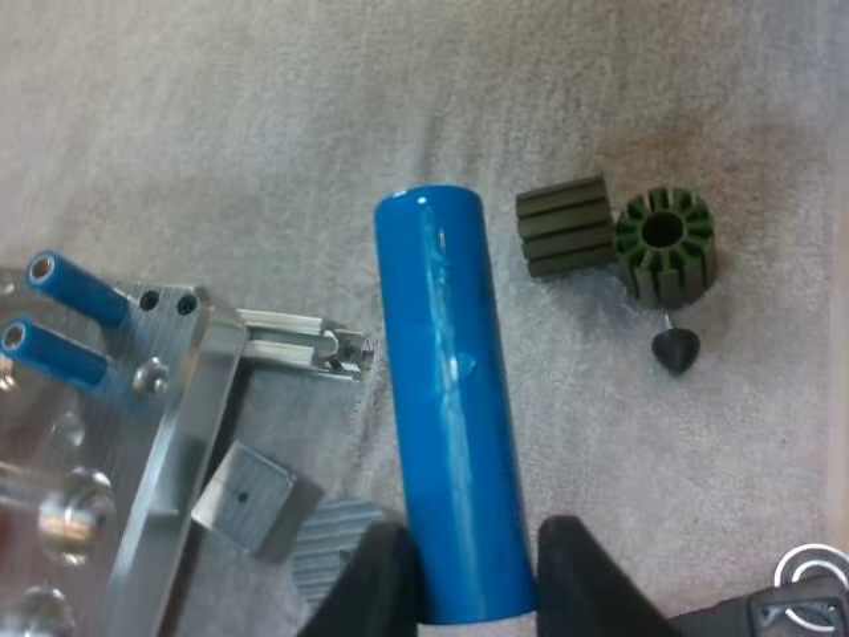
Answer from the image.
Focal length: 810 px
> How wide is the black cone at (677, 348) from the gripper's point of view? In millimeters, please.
19 mm
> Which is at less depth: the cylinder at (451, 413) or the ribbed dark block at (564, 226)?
the cylinder
